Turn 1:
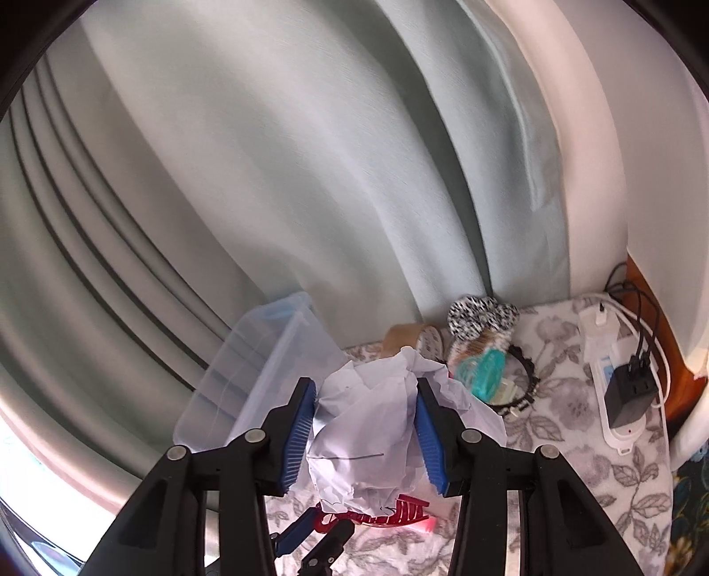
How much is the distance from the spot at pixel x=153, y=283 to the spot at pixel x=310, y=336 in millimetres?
Approx. 315 millimetres.
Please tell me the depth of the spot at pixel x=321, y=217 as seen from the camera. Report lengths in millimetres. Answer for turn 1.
Approx. 336 millimetres.
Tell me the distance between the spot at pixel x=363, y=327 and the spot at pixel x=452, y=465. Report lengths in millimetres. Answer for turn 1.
Approx. 397 millimetres.
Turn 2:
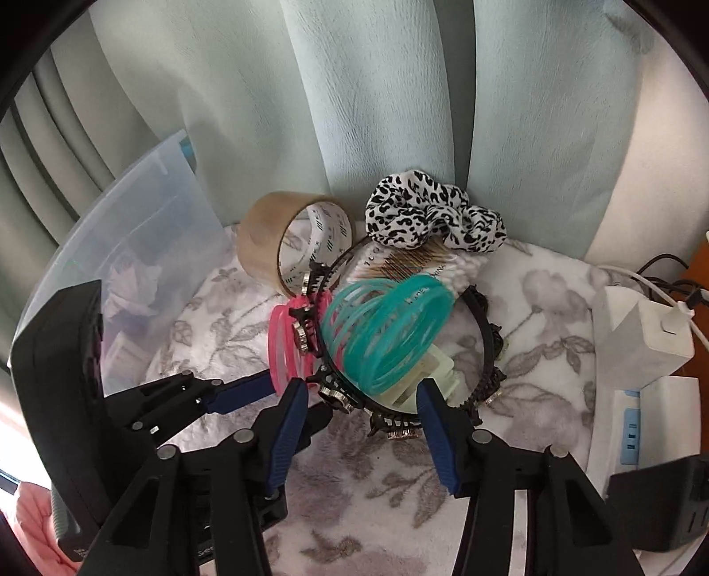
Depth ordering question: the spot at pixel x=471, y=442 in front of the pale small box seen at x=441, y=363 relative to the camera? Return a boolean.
True
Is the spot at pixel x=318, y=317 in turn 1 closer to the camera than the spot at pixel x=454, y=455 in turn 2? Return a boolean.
False
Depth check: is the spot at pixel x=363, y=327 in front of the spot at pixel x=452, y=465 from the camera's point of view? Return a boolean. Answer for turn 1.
False
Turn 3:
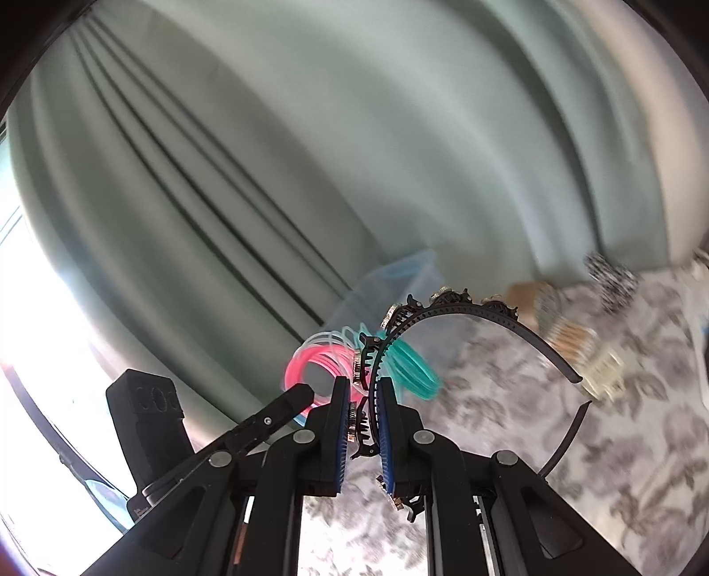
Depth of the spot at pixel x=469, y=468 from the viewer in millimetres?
Approx. 65 millimetres.
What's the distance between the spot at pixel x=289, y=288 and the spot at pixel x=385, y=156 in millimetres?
Approx. 317 millimetres.
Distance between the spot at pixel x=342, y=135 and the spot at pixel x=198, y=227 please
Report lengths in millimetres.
Approx. 325 millimetres.
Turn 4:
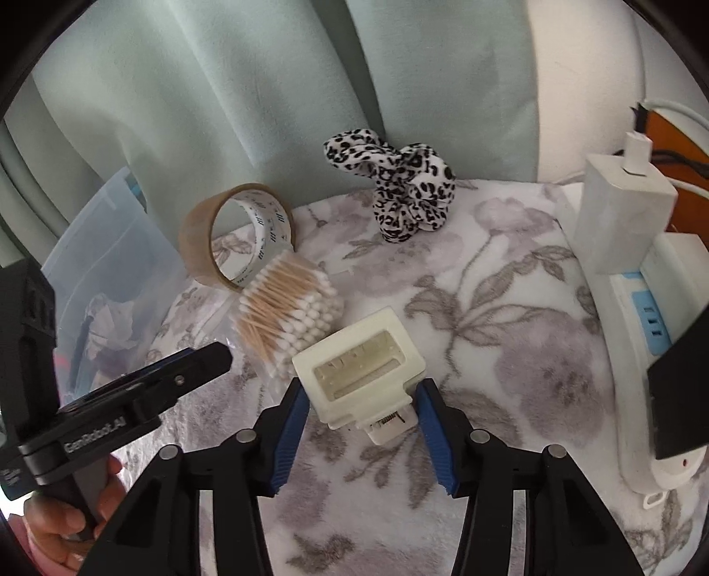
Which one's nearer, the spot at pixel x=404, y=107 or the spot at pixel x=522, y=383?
The spot at pixel x=522, y=383.
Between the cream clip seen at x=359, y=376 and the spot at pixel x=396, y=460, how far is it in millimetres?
Approx. 41 millimetres.
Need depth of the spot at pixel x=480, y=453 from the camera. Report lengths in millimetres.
Approx. 66 millimetres.
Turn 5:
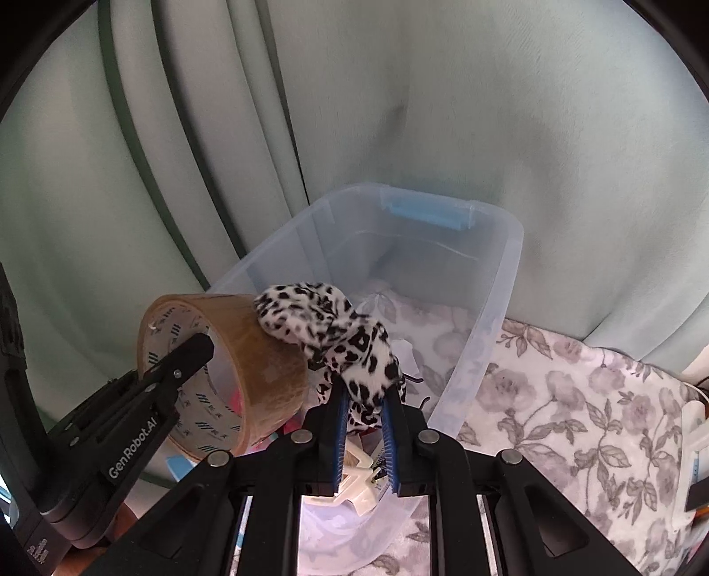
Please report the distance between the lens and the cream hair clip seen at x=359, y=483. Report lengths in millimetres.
Approx. 144 millimetres.
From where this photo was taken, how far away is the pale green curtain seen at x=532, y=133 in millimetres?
Approx. 150 millimetres.
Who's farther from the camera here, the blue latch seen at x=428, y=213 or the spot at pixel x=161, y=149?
The blue latch seen at x=428, y=213.
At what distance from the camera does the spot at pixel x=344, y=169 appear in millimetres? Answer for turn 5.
Approx. 256 millimetres.
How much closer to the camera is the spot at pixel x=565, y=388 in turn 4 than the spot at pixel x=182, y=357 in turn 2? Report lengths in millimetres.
117 millimetres.
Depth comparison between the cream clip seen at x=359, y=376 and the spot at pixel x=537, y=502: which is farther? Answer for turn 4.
The cream clip seen at x=359, y=376.
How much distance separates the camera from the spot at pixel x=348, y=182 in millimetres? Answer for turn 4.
Approx. 195 millimetres.
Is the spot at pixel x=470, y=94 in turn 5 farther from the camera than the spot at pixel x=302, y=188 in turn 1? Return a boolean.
False
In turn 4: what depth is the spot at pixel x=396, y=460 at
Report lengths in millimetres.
Approx. 101 millimetres.
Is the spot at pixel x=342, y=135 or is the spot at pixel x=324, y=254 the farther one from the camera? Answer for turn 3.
The spot at pixel x=324, y=254.
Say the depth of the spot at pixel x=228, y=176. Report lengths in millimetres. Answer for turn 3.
Approx. 454 millimetres.
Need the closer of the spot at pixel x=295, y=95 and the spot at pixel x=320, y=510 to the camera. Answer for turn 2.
The spot at pixel x=320, y=510.
